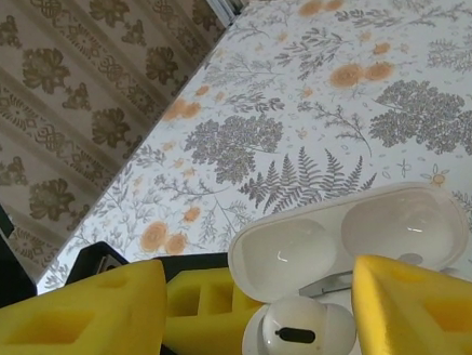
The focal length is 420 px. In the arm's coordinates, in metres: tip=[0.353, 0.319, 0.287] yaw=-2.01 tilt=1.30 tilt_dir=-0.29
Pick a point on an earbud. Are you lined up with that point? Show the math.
Earbud: at (298, 333)
Where the gripper would land if lowered vertically: (288, 303)
Gap right in the picture ≈ 0.001 m
Gap up in the picture ≈ -0.007 m
Picture right, in the arm's axes = (cos(yaw), sin(yaw)) = (cos(-2.01), sin(-2.01)) = (-0.425, -0.905)
Picture up, in the arm's axes = (-sin(yaw), cos(yaw)) = (0.905, -0.425)
Move = gap right × picture right + gap up × picture up = 0.001 × (-0.425, -0.905) + (-0.007) × (0.905, -0.425) = (-0.007, 0.002) m
New position = tip + move = (0.353, 0.319) + (-0.007, 0.002) = (0.346, 0.321) m
Distance to move = √((-0.007)² + 0.002²) = 0.007 m
Lined up (within 0.02 m)? 0.007 < 0.02, so yes
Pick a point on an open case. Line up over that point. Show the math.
Open case: at (348, 246)
Where the gripper would land if lowered vertically: (288, 303)
Gap right in the picture ≈ 0.017 m
Gap up in the picture ≈ 0.010 m
Picture right, in the arm's axes = (cos(yaw), sin(yaw)) = (cos(-2.01), sin(-2.01)) = (-0.425, -0.905)
Picture up, in the arm's axes = (-sin(yaw), cos(yaw)) = (0.905, -0.425)
Move = gap right × picture right + gap up × picture up = 0.017 × (-0.425, -0.905) + 0.010 × (0.905, -0.425) = (0.002, -0.020) m
New position = tip + move = (0.353, 0.319) + (0.002, -0.020) = (0.355, 0.299) m
Distance to move = √(0.002² + (-0.020)²) = 0.02010 m
Already lined up (within 0.02 m)? 0.02010 ≥ 0.02, so no
